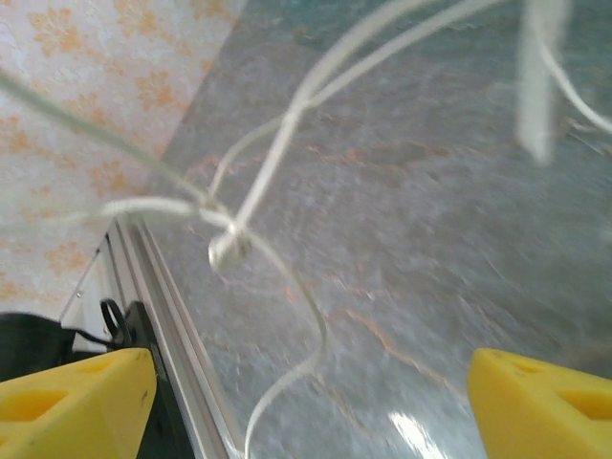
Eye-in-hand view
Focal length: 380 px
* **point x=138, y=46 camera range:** 482 mm.
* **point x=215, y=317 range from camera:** 298 mm.
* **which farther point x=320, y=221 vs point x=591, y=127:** Point x=320, y=221.
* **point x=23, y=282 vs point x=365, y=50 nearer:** Point x=365, y=50.
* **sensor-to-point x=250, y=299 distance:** 276 mm.
